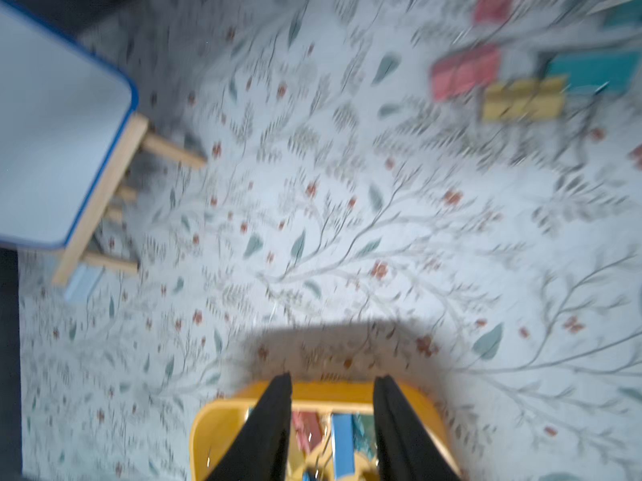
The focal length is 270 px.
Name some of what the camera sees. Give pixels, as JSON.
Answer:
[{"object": "box", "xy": [229, 411]}]

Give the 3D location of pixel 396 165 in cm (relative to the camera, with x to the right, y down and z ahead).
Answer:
(7.2, -6.7, 25.2)

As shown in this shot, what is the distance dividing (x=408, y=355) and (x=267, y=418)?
20.7cm

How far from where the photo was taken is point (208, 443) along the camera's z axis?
0.284 m

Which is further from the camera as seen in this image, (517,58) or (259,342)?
(259,342)

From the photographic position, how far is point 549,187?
20.3 cm

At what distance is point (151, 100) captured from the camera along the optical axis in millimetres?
395

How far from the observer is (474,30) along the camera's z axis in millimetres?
224

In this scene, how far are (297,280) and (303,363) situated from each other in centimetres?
8.3

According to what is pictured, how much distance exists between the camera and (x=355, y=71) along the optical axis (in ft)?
0.883

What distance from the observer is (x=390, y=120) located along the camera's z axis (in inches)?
10.04

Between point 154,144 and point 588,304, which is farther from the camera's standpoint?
point 154,144

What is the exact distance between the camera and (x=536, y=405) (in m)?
0.208

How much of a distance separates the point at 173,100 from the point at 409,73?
31.3 cm

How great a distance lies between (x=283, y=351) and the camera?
306 mm

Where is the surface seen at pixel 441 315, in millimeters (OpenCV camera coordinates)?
(108, 62, 237)

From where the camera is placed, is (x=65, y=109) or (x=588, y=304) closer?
(x=588, y=304)

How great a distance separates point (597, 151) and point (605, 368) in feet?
0.495
